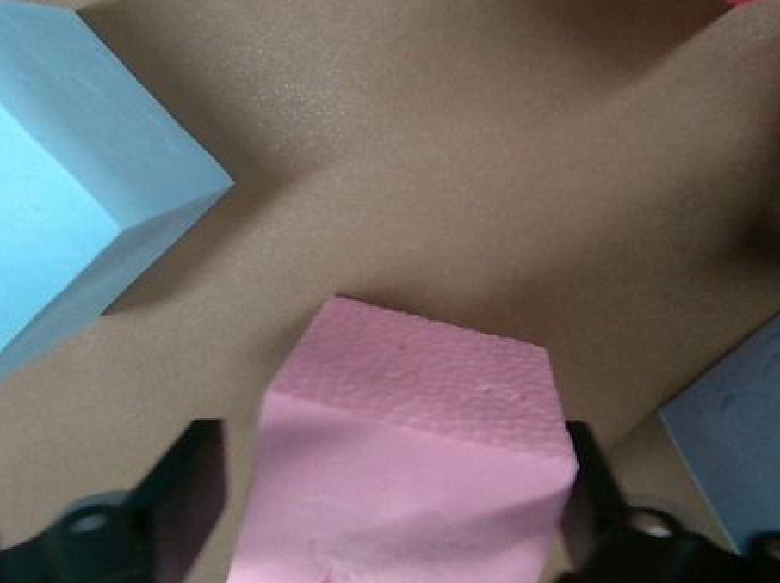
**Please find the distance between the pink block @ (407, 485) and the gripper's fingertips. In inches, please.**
~1.6 inches

